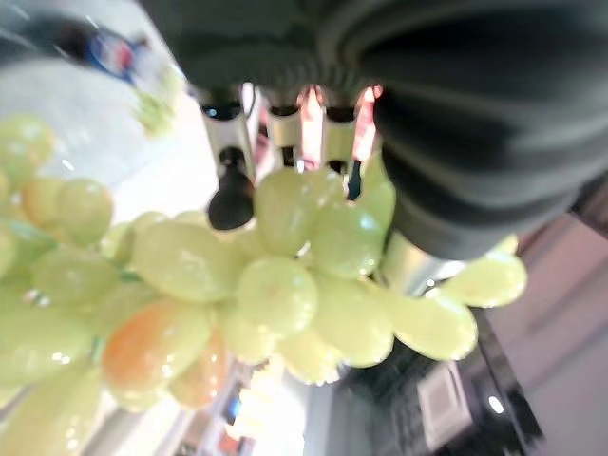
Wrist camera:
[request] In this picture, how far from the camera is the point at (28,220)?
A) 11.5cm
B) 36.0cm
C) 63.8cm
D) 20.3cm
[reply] A)
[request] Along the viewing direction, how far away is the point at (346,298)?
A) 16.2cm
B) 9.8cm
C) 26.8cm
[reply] B)
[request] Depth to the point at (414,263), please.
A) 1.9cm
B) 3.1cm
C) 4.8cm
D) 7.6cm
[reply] D)
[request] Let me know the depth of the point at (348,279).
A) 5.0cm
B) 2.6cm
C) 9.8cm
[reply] C)
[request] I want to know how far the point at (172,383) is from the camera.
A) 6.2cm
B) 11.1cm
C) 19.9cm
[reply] B)
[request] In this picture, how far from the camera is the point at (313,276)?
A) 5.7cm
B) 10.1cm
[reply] B)
